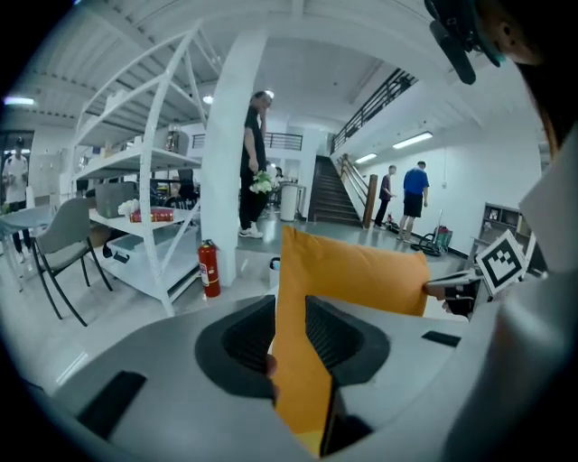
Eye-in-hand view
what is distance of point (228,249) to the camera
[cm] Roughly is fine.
104
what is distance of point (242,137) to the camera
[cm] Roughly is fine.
97
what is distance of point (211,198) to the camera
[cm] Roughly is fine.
89
